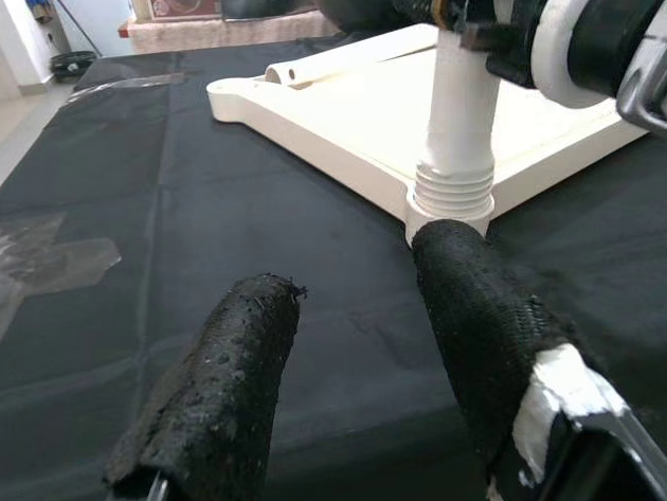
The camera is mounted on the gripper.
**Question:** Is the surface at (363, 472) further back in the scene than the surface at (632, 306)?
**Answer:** No

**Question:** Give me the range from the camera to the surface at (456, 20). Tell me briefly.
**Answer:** About 19.2 centimeters from the camera.

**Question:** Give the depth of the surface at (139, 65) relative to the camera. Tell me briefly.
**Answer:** Looks like 73.3 centimeters.

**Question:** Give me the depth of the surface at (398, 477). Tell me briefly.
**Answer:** 18.8 centimeters.

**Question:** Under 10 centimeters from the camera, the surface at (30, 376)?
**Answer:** No

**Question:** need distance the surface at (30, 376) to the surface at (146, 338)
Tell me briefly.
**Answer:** That's roughly 5.7 centimeters.

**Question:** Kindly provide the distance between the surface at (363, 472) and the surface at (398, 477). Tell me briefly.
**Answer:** That's roughly 1.6 centimeters.

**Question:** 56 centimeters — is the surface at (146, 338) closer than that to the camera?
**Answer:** Yes

